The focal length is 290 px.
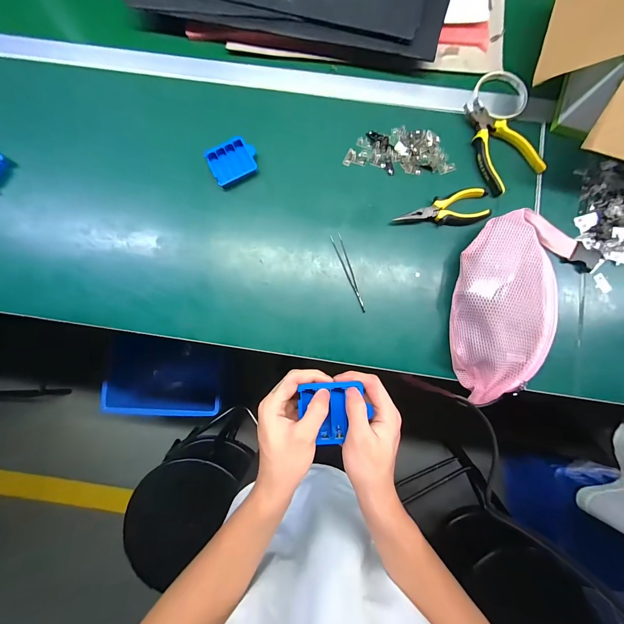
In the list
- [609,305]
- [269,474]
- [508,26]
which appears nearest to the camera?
[269,474]

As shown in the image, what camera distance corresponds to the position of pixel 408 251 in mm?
478

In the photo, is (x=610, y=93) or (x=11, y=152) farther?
(x=11, y=152)

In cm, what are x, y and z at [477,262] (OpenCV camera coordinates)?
(23.9, -7.2, 42.1)

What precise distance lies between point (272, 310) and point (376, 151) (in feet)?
1.031

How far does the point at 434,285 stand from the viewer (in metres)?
0.462

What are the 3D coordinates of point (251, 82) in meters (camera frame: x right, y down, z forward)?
(-0.121, -0.458, 0.581)

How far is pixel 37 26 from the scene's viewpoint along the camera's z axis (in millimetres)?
784

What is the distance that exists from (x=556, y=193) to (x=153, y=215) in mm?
667

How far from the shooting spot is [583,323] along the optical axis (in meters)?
0.457

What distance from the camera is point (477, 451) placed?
980 mm

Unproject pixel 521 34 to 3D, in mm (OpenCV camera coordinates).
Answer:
(361, -478, 501)

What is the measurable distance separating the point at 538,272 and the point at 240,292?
1.435 feet

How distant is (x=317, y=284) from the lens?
0.471m

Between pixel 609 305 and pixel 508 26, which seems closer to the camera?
pixel 609 305

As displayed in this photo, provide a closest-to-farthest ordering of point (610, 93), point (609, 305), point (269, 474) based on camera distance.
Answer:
point (269, 474)
point (610, 93)
point (609, 305)

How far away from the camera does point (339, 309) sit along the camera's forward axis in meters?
0.466

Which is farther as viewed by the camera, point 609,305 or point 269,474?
point 609,305

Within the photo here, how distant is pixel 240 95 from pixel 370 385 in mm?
628

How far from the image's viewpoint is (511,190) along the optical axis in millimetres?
478

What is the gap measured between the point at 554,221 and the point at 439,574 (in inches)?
20.58

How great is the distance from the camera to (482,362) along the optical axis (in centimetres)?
41.5

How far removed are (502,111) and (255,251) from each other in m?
0.478
